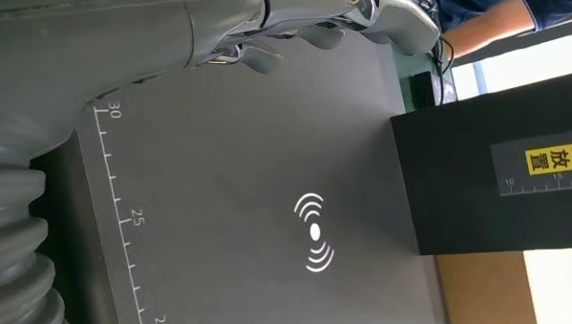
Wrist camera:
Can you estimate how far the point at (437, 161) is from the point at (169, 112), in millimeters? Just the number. 267
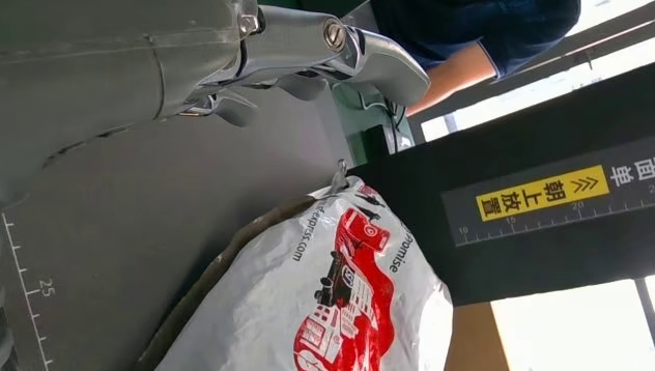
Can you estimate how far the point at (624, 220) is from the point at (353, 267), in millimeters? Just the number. 202
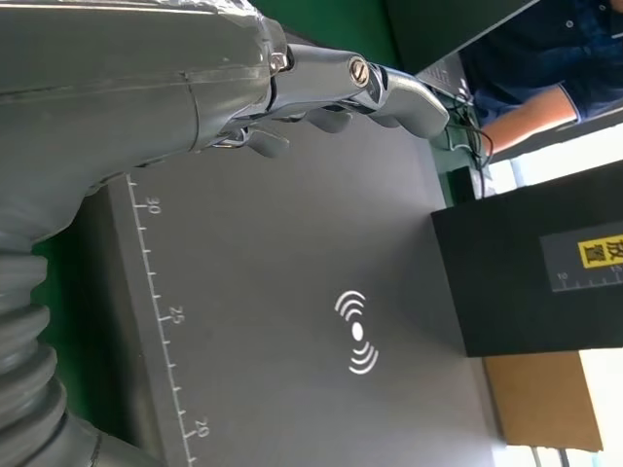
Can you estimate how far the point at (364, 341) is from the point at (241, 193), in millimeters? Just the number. 132
